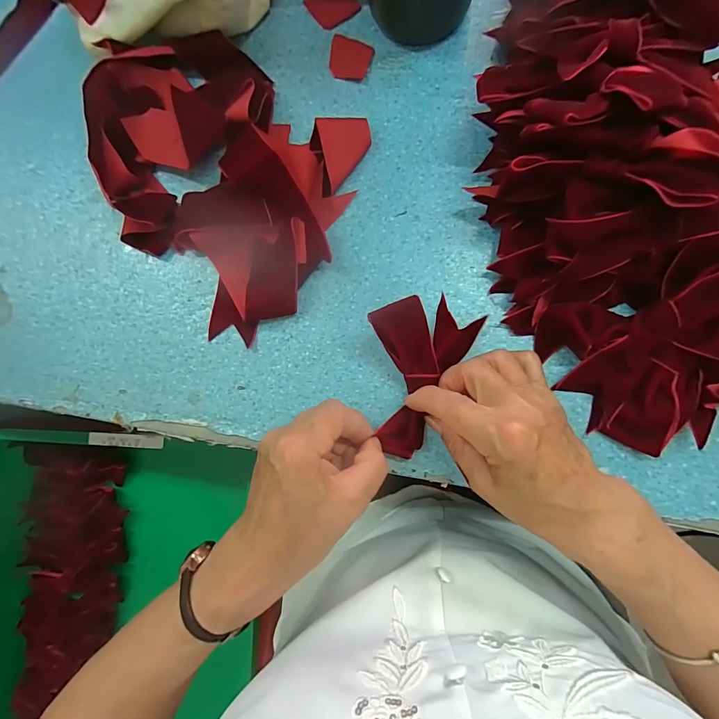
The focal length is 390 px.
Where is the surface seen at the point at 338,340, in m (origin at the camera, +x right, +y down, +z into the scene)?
(-0.016, -0.015, 0.298)

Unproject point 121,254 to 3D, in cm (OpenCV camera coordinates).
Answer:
(-20.0, -8.8, 32.5)

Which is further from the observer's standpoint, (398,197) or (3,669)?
(3,669)

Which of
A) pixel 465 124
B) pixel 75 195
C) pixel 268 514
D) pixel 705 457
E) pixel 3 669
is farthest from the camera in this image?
pixel 3 669

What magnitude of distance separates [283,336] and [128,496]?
1.415ft

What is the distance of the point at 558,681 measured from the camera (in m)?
0.18

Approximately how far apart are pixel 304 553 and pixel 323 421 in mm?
73

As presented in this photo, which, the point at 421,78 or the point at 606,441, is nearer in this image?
the point at 606,441

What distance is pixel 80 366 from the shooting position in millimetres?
320

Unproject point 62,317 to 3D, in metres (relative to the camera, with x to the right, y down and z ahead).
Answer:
(-0.251, -0.036, 0.326)

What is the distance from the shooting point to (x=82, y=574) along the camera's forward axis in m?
0.54

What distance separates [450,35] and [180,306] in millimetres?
309

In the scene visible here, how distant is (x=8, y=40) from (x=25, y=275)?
0.25 meters

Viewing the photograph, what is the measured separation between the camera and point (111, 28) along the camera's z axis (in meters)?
0.31

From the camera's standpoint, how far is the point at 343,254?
0.996 feet

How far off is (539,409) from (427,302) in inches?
4.47

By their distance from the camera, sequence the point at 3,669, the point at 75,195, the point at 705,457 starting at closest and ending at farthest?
the point at 705,457 < the point at 75,195 < the point at 3,669

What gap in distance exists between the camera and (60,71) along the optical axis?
1.163 ft

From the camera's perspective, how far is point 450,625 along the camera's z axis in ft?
0.74

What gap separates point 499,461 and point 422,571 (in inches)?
4.12

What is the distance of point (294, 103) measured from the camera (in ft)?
1.05

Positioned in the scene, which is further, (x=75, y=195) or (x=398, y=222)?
(x=75, y=195)

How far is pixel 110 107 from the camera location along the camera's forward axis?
1.018 feet
